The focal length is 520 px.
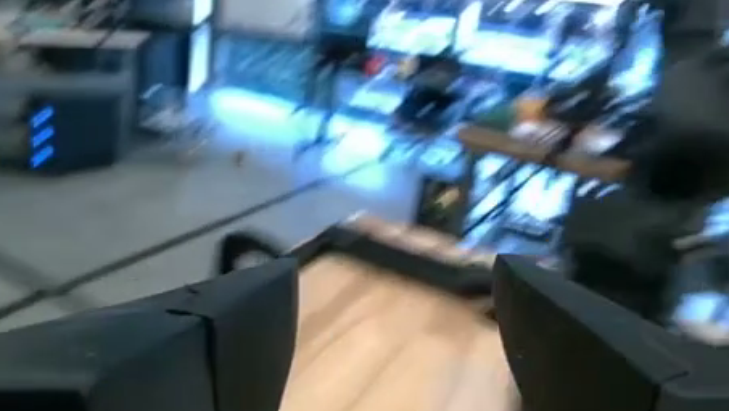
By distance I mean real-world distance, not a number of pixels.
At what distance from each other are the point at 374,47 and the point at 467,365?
12.860 ft

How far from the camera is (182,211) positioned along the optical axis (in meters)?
2.91

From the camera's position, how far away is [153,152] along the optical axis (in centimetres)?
381.5

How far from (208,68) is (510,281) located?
16.875ft

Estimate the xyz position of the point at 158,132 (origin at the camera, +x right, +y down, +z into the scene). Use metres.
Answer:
(-1.602, -0.564, 3.976)

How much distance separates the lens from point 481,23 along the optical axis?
393.9 cm

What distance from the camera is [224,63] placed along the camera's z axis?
4791mm

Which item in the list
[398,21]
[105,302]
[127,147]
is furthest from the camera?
[398,21]

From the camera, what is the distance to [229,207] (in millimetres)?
3089

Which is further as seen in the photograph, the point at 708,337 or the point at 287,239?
the point at 287,239

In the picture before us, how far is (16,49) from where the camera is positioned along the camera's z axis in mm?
2930

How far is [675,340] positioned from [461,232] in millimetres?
2200

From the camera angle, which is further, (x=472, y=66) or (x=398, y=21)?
(x=398, y=21)

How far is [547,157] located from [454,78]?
211.3cm

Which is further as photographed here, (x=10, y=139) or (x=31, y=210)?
(x=10, y=139)

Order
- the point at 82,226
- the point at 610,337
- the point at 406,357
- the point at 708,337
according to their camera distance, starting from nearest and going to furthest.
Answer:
the point at 610,337, the point at 406,357, the point at 708,337, the point at 82,226

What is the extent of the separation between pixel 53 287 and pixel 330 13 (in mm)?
3223

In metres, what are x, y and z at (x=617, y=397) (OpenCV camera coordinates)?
(0.031, 0.024, 0.066)

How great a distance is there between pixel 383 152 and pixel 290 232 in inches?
63.85

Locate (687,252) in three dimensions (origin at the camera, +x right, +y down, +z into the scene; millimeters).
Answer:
(175, 25, 287)

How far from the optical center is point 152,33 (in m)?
4.09

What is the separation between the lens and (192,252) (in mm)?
2497

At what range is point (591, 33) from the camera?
363.6 centimetres
